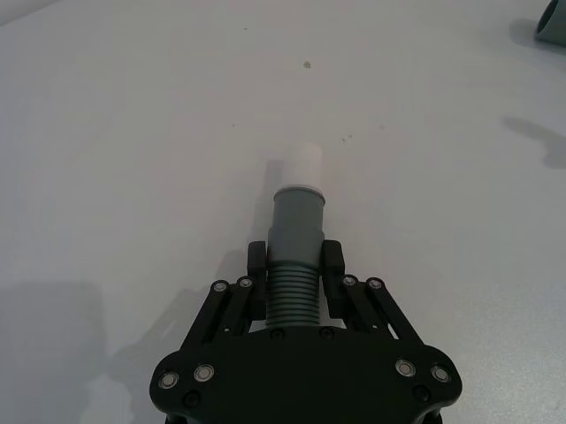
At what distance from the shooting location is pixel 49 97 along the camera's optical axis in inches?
9.32

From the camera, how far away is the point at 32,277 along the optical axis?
0.178 m

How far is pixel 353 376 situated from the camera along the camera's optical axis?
0.317 feet

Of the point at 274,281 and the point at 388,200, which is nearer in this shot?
the point at 274,281

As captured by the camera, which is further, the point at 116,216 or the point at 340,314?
the point at 116,216

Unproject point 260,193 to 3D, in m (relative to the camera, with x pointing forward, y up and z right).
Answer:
(0.198, 0.011, -0.012)

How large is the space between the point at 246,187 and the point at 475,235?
12.6 centimetres

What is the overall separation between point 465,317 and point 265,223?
108mm

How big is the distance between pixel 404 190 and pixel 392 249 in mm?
37

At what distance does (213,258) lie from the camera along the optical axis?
0.181 metres

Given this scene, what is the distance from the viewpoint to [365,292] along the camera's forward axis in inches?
5.70

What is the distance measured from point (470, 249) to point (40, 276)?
0.731ft

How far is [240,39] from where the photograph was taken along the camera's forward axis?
0.258 meters

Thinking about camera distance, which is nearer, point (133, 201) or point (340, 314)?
point (340, 314)

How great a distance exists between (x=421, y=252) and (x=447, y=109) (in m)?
0.102

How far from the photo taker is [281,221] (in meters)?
0.166

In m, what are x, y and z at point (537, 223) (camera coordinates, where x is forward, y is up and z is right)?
(0.183, -0.006, 0.136)

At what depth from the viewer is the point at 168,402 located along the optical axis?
0.091 metres

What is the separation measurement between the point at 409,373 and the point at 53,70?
0.961 ft

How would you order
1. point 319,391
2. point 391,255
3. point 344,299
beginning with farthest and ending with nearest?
point 391,255
point 344,299
point 319,391

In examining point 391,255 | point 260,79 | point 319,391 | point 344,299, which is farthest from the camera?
point 260,79

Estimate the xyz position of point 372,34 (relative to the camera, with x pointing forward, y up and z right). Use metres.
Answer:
(0.254, 0.132, 0.067)

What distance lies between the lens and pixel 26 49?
25.9cm
